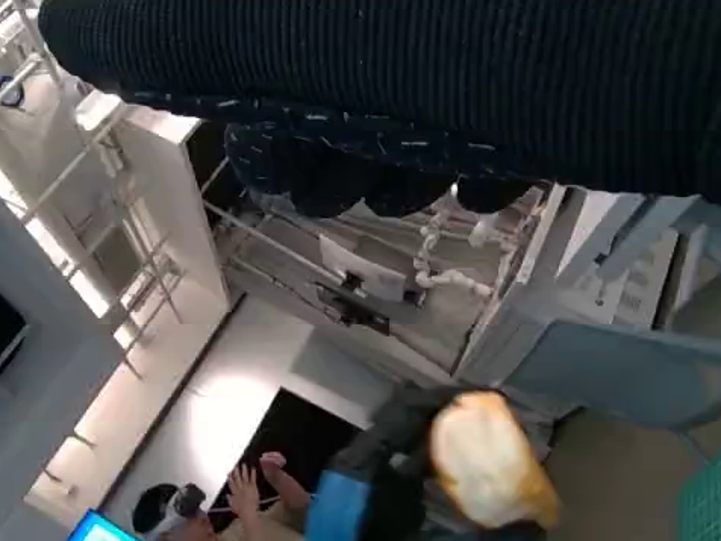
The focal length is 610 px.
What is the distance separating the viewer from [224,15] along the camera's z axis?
3.25 inches

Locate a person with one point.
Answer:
[214, 526]

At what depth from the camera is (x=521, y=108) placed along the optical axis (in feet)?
0.252

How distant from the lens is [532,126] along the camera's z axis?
0.078 m

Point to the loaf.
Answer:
(486, 459)

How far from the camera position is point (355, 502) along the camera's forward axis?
25.1cm

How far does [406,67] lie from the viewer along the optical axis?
79mm

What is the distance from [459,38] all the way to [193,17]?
0.037 meters

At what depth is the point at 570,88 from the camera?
7.4cm

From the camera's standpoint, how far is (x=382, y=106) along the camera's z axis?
82 mm

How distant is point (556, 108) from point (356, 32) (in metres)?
0.027

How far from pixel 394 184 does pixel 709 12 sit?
0.081 m

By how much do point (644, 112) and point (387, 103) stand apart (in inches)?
1.22

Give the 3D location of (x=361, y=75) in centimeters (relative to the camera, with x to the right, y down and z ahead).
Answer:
(0.0, -2.6, 8.1)

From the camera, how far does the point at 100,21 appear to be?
0.088m

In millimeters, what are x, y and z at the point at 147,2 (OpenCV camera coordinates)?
(-30, -38, 85)
